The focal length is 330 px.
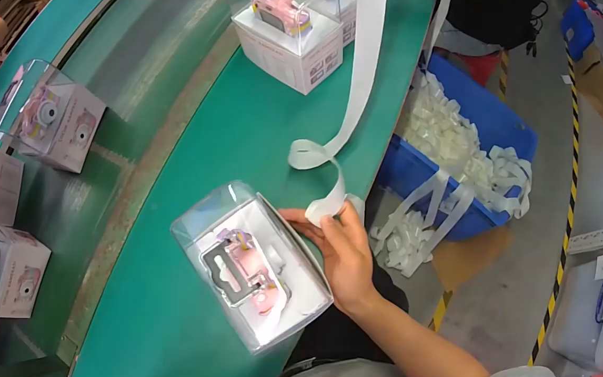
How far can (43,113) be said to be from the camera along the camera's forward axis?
403 millimetres

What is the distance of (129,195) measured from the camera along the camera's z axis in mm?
471

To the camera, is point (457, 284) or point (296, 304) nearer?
point (296, 304)

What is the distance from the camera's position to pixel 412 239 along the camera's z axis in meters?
1.148

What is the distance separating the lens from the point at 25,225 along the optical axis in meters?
0.483

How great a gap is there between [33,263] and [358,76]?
60.1cm

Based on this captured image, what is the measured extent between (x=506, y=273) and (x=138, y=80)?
1353 millimetres

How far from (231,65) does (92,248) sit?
1.301 feet

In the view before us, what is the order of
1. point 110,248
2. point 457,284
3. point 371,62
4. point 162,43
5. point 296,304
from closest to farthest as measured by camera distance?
point 296,304
point 371,62
point 110,248
point 162,43
point 457,284

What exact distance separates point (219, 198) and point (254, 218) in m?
0.049

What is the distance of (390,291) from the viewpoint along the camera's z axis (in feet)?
1.752

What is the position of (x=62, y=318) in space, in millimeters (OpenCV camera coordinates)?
(-420, 218, 423)

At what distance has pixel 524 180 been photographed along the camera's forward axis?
2.890ft

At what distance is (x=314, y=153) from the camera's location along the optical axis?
1.441 feet

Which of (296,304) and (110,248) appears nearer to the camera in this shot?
(296,304)

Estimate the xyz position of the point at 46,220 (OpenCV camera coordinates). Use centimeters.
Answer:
(-48.2, 4.2, 47.6)

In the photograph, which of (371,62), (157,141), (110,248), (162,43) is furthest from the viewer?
(162,43)

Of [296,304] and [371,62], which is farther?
[371,62]

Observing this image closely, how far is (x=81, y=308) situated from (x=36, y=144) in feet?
0.953

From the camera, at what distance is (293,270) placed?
0.329m

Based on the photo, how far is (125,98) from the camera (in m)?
0.580

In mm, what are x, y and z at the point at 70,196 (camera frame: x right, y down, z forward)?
(-418, -1, 483)

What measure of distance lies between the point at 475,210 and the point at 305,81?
67.7cm
